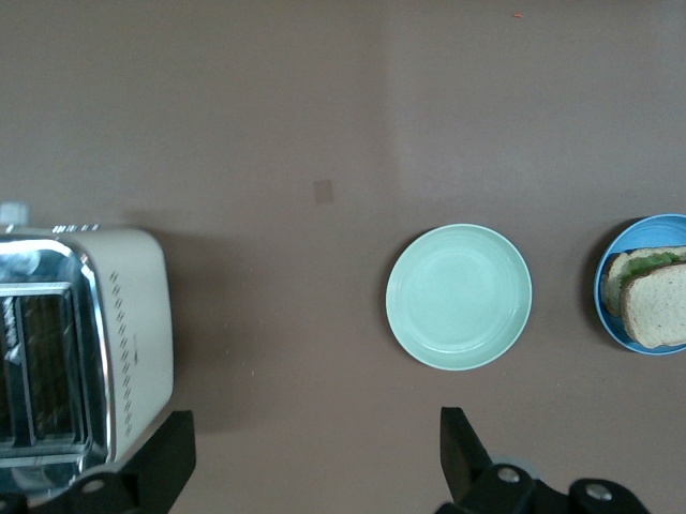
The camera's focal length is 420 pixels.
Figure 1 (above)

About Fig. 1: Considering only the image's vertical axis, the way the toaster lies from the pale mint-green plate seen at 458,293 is down.
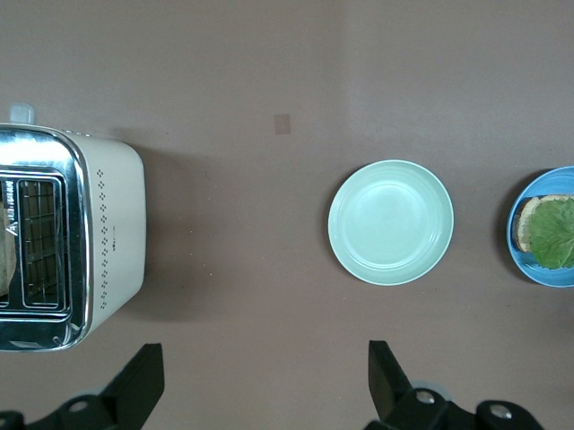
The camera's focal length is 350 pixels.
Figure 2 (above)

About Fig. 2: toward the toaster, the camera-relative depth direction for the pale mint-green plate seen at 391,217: closer
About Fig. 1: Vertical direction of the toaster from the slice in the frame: down
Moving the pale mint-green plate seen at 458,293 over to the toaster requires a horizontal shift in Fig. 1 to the left.
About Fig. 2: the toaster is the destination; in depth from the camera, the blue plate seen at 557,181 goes closer
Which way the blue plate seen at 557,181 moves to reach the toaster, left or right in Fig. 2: left.
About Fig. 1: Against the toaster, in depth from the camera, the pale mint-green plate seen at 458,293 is farther.
